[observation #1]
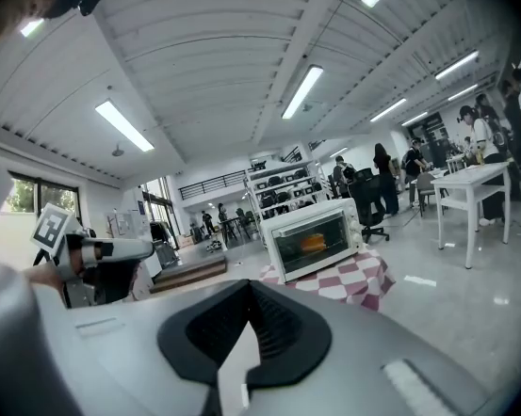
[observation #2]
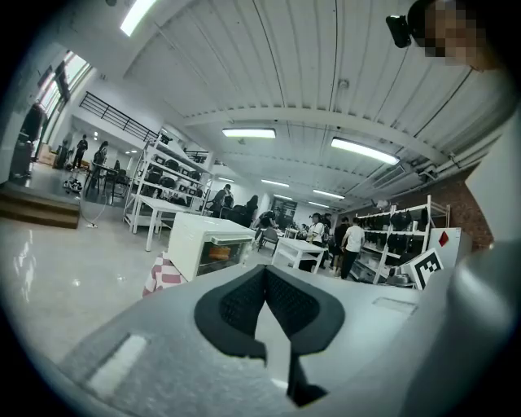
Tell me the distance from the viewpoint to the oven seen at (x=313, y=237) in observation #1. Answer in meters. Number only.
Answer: 0.61
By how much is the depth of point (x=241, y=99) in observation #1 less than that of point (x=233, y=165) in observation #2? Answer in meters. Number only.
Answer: 2.85
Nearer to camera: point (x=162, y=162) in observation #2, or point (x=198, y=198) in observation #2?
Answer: point (x=162, y=162) in observation #2
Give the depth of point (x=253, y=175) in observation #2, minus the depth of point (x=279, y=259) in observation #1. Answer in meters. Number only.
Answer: 4.64
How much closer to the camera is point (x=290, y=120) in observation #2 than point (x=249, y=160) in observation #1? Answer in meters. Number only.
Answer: 3.11
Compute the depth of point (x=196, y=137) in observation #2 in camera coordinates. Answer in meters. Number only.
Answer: 3.09
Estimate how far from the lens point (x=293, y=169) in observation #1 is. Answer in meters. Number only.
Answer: 3.68
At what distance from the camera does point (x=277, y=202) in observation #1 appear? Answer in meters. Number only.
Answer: 3.31
